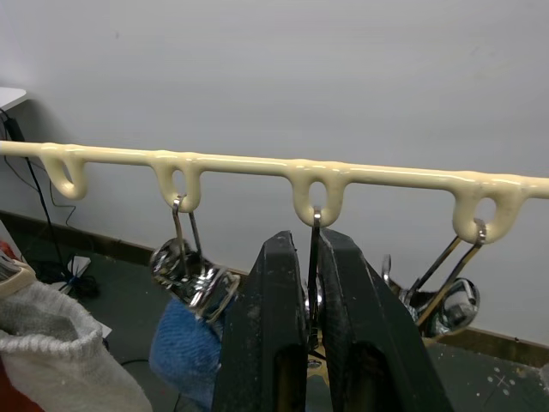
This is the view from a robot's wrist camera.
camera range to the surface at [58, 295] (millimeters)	151
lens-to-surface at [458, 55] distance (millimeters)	521
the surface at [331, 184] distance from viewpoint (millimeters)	103
